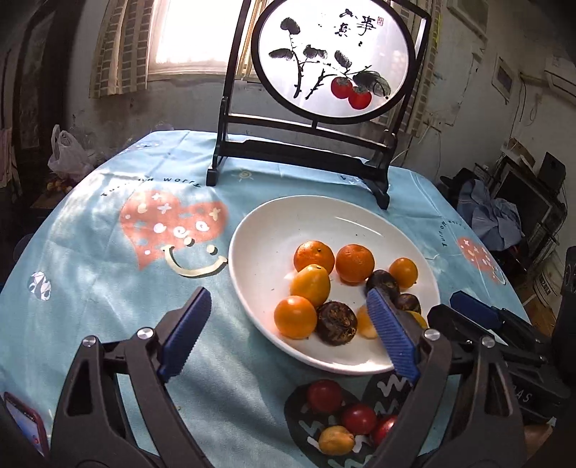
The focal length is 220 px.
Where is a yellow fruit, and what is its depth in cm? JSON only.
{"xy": [310, 283], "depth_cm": 19.3}
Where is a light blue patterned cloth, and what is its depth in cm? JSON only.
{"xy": [107, 275], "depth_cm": 17.6}
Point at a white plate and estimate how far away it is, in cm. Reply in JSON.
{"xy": [266, 239], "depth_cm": 26.9}
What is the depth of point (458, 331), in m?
0.095
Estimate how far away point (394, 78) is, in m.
0.305
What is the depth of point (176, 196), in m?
0.298
